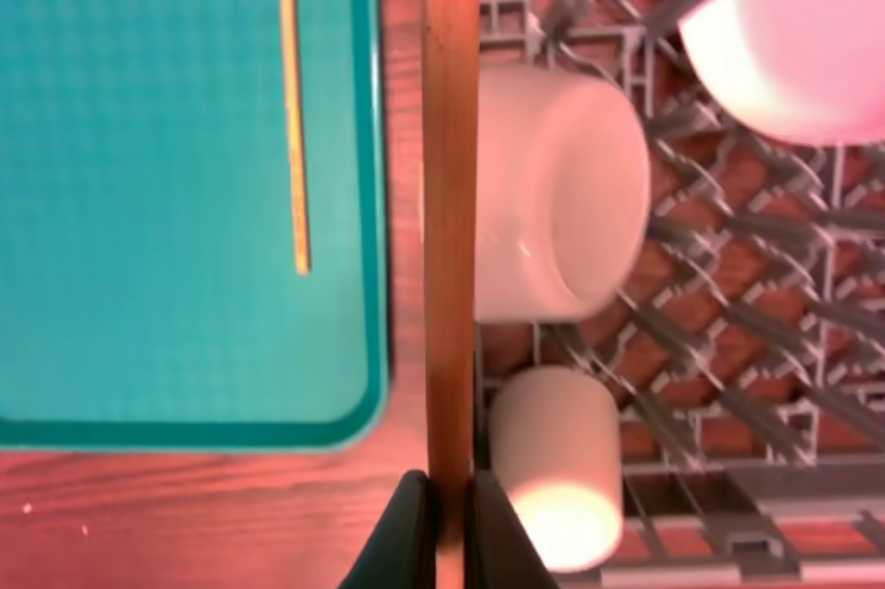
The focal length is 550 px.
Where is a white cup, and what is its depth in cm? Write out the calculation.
Location: (554, 464)
Opposite edges: (549, 366), (563, 571)
Span in pixels = √((563 - 549)² + (571 - 366)²) = 205 px
Actual span ≈ 10.8 cm
Depth = focal length · actual span / span in pixels = 550 · 10.8 / 205 = 29.0 cm
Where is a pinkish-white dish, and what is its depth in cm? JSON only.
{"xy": [841, 61], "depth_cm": 23.6}
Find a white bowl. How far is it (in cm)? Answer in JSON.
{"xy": [554, 186], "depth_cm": 19.8}
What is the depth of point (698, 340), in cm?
31.8
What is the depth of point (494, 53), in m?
0.298
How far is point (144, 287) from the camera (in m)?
0.343
